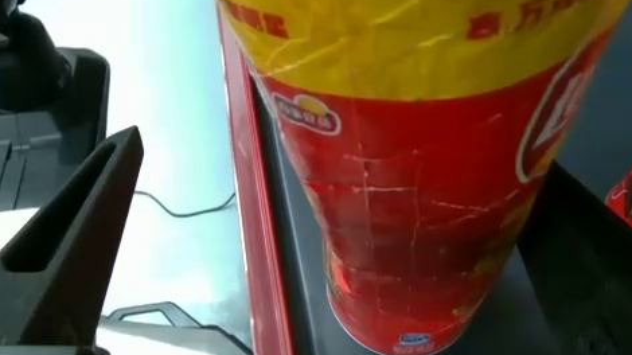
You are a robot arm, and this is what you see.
the depth at the spot at pixel column 183, row 129?

The spot at pixel column 183, row 129 sits about 1408 mm away.

the camera and the spot at pixel column 394, row 241 more than 60 mm apart? Write 1 for yes and 0 for no.

1

I'm trying to tell which is farther from the camera, the spot at pixel column 113, row 171 or the spot at pixel column 172, row 186.

That's the spot at pixel column 172, row 186.

